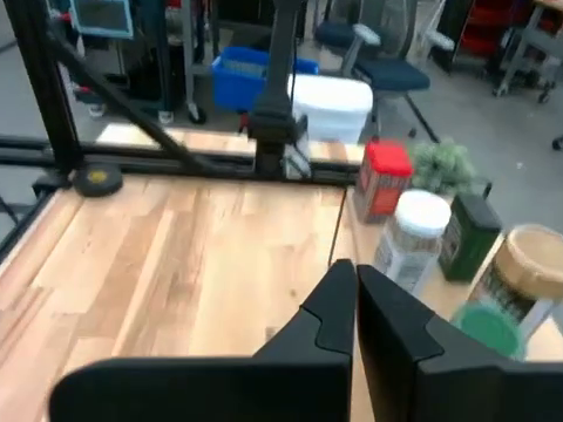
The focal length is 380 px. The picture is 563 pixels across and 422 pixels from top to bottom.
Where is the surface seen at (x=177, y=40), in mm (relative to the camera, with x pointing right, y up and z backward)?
(-749, 1246, -2862)

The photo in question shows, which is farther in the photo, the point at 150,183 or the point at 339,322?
the point at 150,183

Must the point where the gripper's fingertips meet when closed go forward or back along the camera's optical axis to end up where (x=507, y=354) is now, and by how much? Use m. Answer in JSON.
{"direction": "forward", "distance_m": 0.097}

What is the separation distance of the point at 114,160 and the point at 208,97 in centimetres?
224.9

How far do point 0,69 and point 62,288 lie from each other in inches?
130.20

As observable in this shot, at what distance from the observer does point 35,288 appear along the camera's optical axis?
1.737 ft

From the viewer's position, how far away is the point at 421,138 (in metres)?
2.87

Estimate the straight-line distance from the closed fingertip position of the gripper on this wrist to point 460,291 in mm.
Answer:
326

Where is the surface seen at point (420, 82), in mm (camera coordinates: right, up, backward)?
(943, 871, -2498)

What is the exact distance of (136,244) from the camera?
60.5 centimetres

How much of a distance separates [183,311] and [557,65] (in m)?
4.44

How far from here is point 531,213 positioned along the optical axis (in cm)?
226.9

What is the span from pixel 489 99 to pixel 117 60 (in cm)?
346.6

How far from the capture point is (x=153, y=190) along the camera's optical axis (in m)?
0.71

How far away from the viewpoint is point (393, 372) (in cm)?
6.8

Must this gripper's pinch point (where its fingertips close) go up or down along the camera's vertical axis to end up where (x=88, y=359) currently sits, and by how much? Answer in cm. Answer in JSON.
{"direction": "down", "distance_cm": 15.1}

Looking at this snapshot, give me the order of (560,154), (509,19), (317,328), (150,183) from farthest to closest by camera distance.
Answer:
(509,19), (560,154), (150,183), (317,328)

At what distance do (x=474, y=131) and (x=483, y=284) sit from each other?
10.750 feet

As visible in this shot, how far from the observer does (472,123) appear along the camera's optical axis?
325.0 centimetres

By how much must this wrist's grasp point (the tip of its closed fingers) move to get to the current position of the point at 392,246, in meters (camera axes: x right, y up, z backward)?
(0.075, -0.012, -0.215)

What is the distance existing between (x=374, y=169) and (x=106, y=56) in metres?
2.63

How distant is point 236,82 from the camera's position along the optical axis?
6.903 ft

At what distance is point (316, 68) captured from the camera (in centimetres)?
225.4

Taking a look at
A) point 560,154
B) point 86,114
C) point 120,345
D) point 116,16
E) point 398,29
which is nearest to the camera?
point 120,345

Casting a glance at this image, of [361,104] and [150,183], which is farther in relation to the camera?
[361,104]

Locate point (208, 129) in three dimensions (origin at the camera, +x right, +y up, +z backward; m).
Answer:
(-0.474, 0.536, -2.566)
